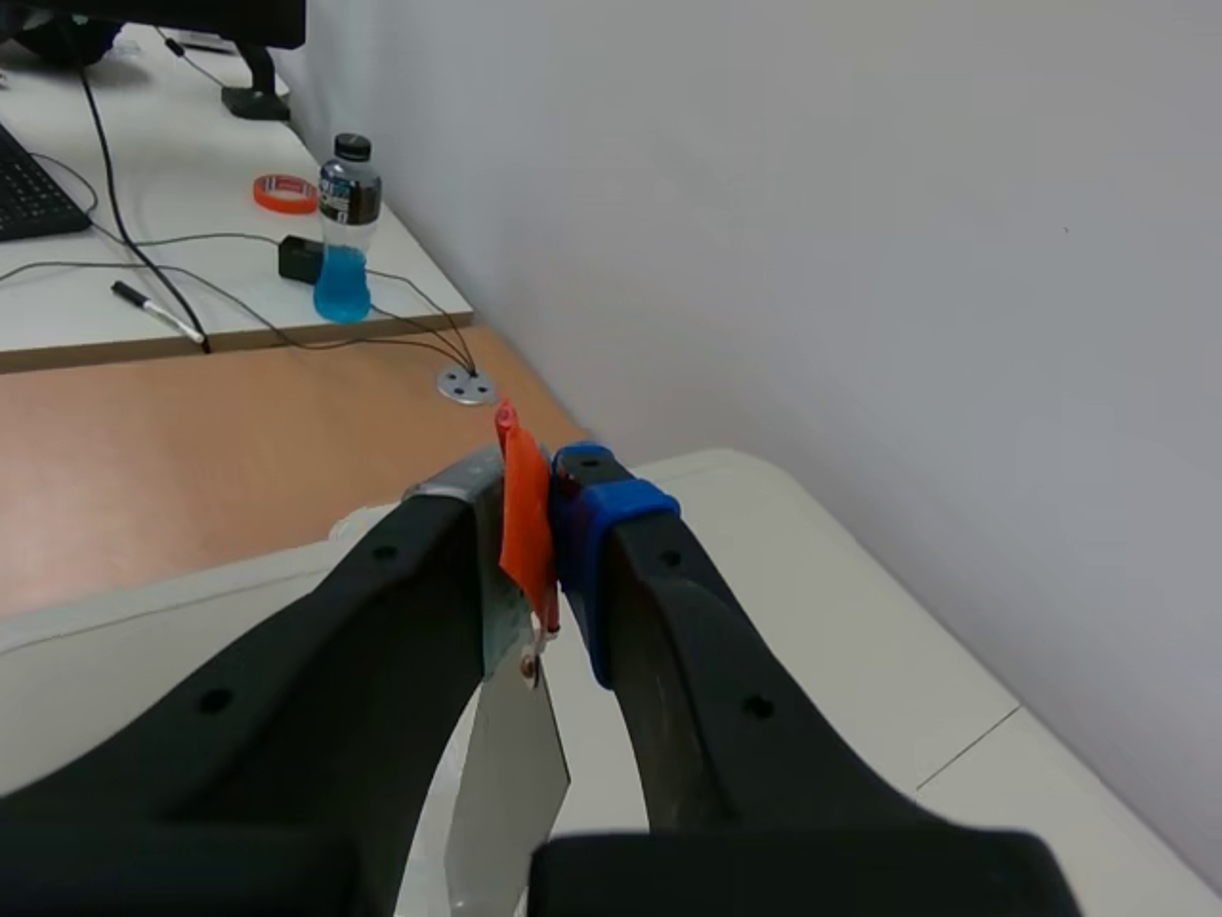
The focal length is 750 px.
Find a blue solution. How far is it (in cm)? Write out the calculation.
Pixel: (340, 291)
Endpoints: (342, 247), (342, 321)
Span in pixels = 321 - 247 = 74 px
Actual span ≈ 9.1 cm
Depth = focal length * actual span / span in pixels = 750 * 9.1 / 74 = 92.2 cm
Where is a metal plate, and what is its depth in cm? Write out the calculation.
Pixel: (461, 386)
Endpoints: (438, 377), (496, 395)
Span in pixels = sqrt((496 - 438)^2 + (395 - 377)^2) = 61 px
Actual span ≈ 7.4 cm
Depth = focal length * actual span / span in pixels = 750 * 7.4 / 61 = 91.0 cm
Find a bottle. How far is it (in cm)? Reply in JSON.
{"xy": [350, 182], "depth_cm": 81.7}
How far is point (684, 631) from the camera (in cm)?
7.6
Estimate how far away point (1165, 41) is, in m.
0.410
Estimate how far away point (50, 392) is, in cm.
71.9
